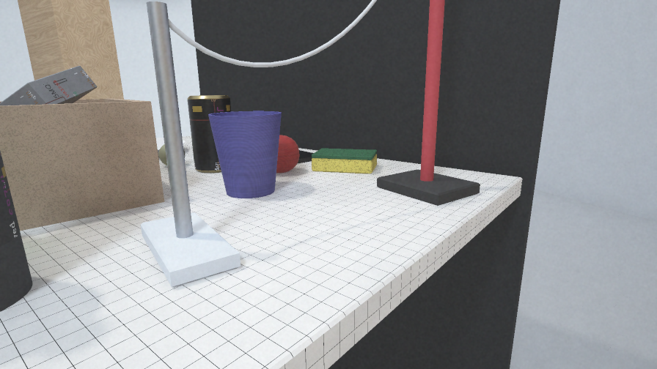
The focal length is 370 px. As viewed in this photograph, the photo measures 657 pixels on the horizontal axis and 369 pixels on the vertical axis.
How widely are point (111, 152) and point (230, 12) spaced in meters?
0.65

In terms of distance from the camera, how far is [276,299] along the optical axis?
0.24 metres

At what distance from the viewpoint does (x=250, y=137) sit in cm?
42.9

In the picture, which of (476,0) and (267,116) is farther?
(476,0)

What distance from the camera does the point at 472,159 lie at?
2.002 feet

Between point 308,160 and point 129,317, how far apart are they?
47.5 centimetres

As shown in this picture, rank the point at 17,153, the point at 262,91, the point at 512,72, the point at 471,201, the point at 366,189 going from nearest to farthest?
the point at 17,153, the point at 471,201, the point at 366,189, the point at 512,72, the point at 262,91

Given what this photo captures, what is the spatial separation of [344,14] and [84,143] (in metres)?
0.52

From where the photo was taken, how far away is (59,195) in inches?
14.85

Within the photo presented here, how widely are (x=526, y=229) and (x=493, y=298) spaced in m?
0.14

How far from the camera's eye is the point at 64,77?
41.3 cm

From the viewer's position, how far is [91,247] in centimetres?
32.1

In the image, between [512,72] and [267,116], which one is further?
[512,72]

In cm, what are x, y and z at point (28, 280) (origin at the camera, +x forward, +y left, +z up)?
(25.3, 20.7, -6.6)

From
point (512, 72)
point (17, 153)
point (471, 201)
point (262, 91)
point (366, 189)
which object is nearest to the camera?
point (17, 153)

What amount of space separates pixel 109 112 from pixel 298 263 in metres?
0.27

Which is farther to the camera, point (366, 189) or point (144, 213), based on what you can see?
point (366, 189)

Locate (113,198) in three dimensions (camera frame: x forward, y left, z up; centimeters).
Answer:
(41.0, 24.0, -1.6)

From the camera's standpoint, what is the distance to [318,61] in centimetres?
77.4

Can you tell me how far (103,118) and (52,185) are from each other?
0.275ft

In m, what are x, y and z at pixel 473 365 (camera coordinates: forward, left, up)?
(0.689, -0.272, -0.341)

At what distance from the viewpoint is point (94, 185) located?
0.40 meters

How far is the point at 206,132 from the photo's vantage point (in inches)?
22.60
